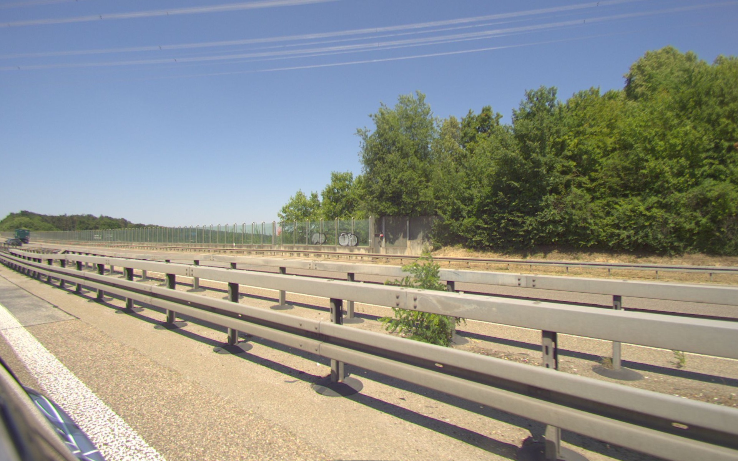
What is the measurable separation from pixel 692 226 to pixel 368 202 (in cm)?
2126

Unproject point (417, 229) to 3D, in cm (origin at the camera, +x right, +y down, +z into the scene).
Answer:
(456, 6, 3251)

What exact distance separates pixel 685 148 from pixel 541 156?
750cm

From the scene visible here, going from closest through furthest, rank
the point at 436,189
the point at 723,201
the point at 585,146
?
the point at 723,201 < the point at 585,146 < the point at 436,189

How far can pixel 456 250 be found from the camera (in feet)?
100

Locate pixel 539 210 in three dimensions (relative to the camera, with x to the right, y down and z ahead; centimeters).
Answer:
(1168, -119, 2547)

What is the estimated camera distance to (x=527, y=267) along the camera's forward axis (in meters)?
25.0

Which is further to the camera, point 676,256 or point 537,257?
point 537,257

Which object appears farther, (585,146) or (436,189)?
(436,189)

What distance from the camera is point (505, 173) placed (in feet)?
84.1

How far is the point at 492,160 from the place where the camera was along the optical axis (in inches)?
1194

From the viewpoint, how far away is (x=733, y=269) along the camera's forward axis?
1706cm

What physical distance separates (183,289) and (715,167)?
27137mm

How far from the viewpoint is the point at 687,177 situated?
20.9m

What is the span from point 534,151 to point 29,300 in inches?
975

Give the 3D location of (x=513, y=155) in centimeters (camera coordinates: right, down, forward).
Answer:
(946, -451, 2411)

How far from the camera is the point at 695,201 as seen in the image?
22345 mm

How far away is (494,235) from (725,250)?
1217cm

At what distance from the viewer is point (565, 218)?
24253 millimetres

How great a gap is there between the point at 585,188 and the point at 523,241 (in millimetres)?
5099

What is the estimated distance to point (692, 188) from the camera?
69.9ft

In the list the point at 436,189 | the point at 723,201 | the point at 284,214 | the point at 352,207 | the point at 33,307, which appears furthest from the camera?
the point at 284,214

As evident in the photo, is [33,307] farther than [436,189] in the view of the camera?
No
